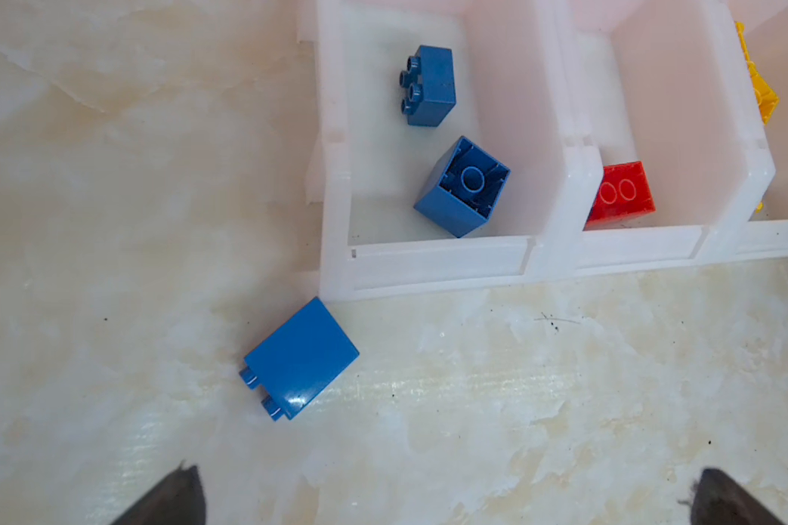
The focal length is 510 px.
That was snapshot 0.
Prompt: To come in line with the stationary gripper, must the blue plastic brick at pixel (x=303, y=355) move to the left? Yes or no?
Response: no

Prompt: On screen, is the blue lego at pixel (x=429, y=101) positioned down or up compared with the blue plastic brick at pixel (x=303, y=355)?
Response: up

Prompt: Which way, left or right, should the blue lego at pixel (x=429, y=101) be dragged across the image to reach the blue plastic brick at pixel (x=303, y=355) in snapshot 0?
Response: left

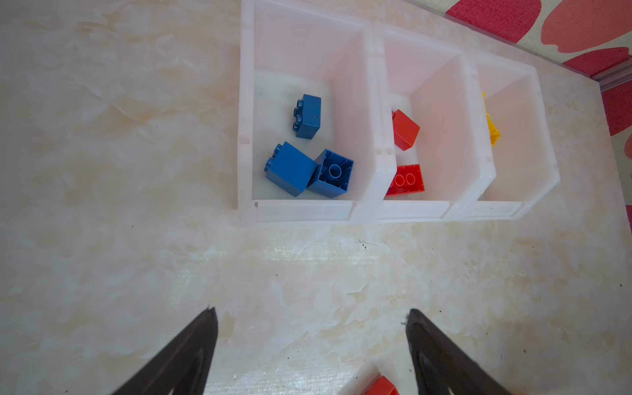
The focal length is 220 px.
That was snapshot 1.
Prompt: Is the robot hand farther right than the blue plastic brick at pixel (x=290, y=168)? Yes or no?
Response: yes

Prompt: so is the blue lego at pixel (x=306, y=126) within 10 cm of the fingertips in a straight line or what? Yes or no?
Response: no

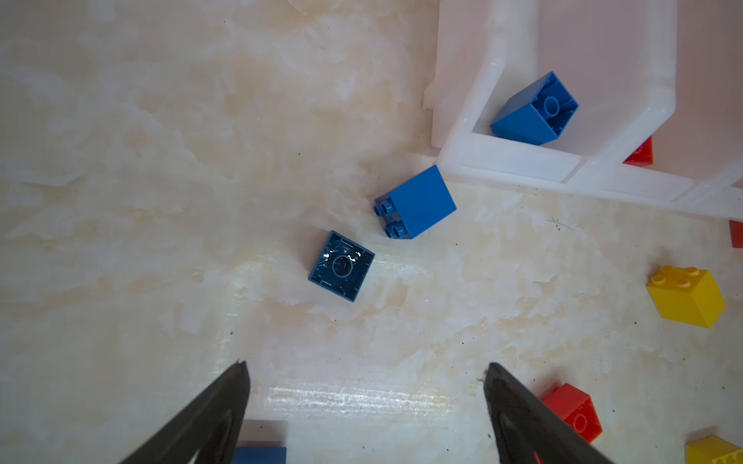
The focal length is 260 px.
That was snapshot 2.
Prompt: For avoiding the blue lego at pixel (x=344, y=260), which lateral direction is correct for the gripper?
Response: right

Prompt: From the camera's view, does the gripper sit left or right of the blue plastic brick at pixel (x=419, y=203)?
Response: left

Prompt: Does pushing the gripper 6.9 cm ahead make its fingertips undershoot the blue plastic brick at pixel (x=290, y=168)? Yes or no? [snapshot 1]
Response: yes

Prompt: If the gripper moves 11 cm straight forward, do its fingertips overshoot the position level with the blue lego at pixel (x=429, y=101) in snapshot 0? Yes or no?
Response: no

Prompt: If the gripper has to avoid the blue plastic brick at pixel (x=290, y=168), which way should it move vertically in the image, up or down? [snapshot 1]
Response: down

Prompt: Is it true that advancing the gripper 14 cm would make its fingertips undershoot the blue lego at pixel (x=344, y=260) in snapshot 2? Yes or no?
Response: no

